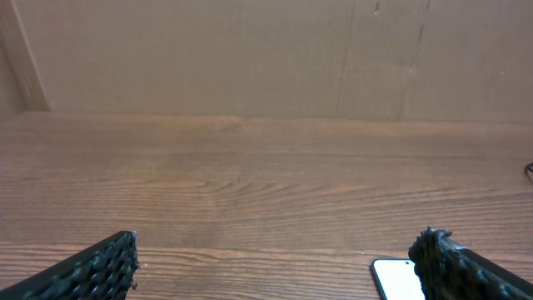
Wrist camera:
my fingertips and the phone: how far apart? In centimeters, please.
22.9cm.
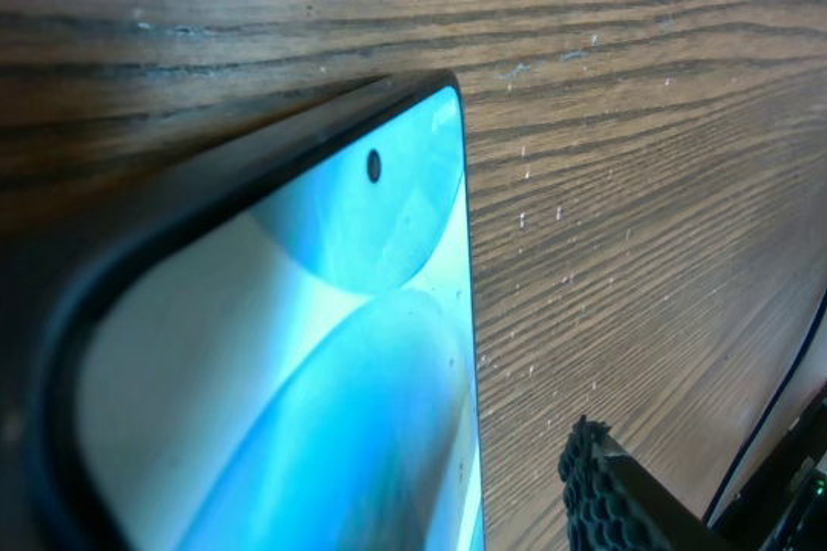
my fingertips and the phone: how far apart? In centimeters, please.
4.2cm.
